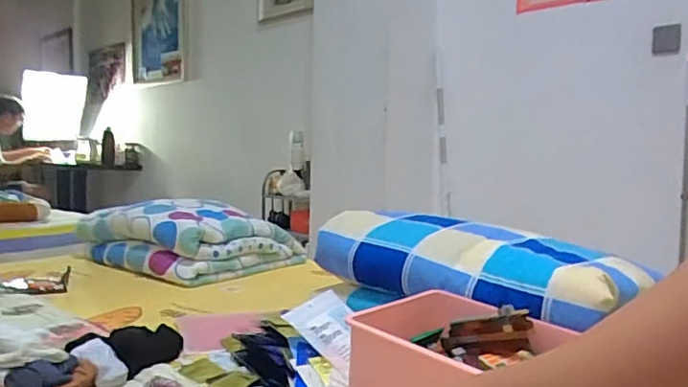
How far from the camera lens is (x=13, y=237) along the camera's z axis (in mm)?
2126

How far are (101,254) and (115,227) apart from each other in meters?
0.089

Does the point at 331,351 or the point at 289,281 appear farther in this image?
the point at 289,281

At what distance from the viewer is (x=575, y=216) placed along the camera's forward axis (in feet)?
7.562

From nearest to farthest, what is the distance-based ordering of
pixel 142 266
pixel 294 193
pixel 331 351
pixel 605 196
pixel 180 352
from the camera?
pixel 331 351, pixel 180 352, pixel 142 266, pixel 605 196, pixel 294 193

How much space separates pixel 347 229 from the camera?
3.590ft

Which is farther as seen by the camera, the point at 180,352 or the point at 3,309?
the point at 3,309

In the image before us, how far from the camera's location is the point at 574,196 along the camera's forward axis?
2317 mm

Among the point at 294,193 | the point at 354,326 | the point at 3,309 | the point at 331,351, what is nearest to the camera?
the point at 354,326

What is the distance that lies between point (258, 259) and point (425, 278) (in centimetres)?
73.9

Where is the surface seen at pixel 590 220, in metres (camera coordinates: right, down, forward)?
(1.026, 0.114, 2.333)

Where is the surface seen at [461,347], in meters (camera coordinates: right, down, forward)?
(0.168, 0.220, 0.804)

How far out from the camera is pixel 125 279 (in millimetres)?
1457

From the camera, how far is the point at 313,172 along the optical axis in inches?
114.60

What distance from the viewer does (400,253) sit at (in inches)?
38.36

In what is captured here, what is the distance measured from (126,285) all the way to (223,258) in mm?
244

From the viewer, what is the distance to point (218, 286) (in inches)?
56.04

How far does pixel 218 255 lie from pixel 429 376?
0.898 m

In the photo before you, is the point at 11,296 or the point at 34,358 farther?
the point at 11,296

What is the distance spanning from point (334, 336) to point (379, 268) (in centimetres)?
21.6

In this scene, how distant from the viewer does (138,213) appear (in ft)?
5.115

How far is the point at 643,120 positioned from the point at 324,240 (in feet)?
5.326

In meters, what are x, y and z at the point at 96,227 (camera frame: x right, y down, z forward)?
(-0.718, 0.099, 1.626)
